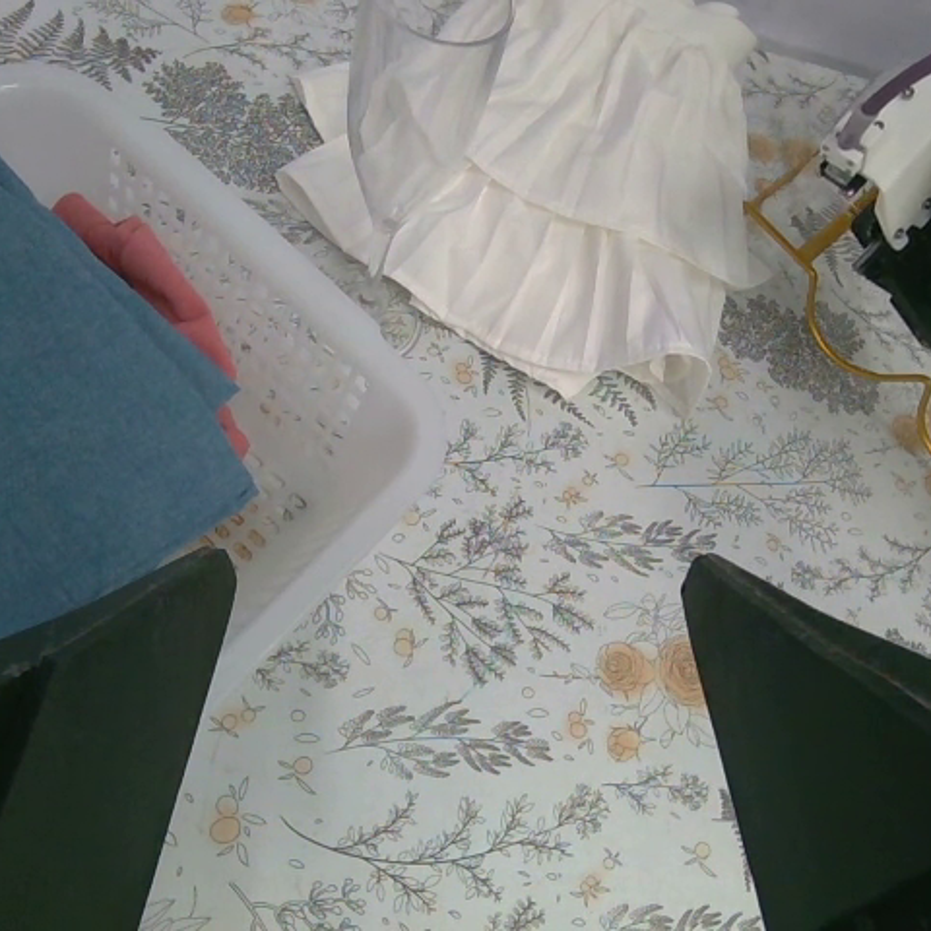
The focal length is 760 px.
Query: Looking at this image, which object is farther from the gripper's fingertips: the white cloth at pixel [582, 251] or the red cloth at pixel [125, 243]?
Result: the white cloth
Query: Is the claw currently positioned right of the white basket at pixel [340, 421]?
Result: yes
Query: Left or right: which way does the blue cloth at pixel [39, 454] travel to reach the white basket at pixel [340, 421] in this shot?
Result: right
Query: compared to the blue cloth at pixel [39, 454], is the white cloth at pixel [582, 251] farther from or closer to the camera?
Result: farther
